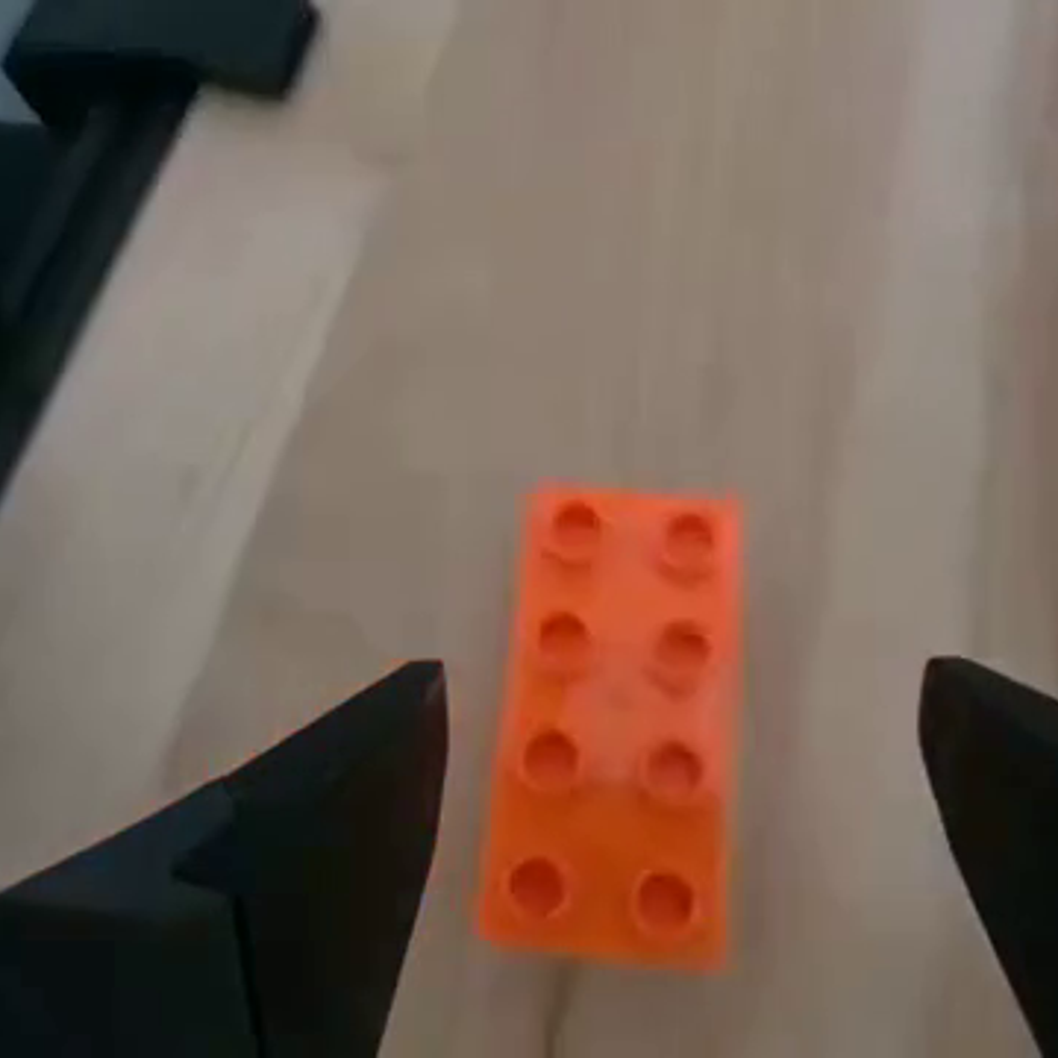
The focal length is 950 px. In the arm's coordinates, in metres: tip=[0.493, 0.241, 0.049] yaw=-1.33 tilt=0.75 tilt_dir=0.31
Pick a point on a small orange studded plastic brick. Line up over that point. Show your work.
Small orange studded plastic brick: pixel (621, 724)
Spot straight below the gripper: (678, 730)
Offset right in the image ≈ -0.008 m
Offset up in the image ≈ 0.001 m
Image right, in the arm's axes = (cos(yaw), sin(yaw)) = (cos(-1.33), sin(-1.33)) = (0.238, -0.971)
Image up, in the arm's axes = (-sin(yaw), cos(yaw)) = (0.971, 0.238)
Move = offset right × image right + offset up × image up = -0.008 × (0.238, -0.971) + 0.001 × (0.971, 0.238) = (-0.001, 0.008) m
New position = tip + move = (0.493, 0.241) + (-0.001, 0.008) = (0.492, 0.249) m
Length of the move = √((-0.001)² + 0.008²) = 0.008 m
Lined up before the move (within 0.02 m)? 0.008 < 0.02, so yes
